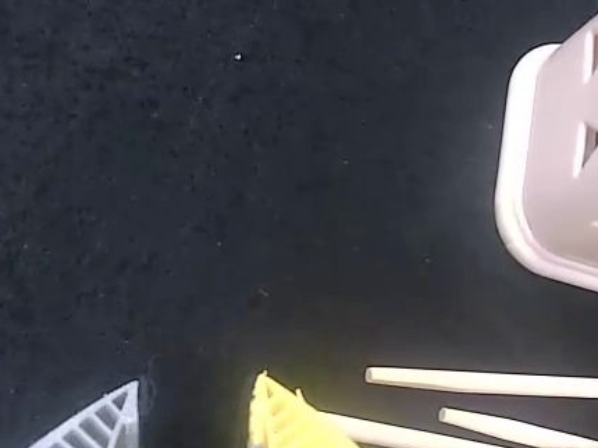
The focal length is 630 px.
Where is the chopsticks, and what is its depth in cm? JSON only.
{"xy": [506, 432], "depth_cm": 16.6}
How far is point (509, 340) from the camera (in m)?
0.171
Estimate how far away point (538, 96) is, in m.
0.169
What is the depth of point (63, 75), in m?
0.159
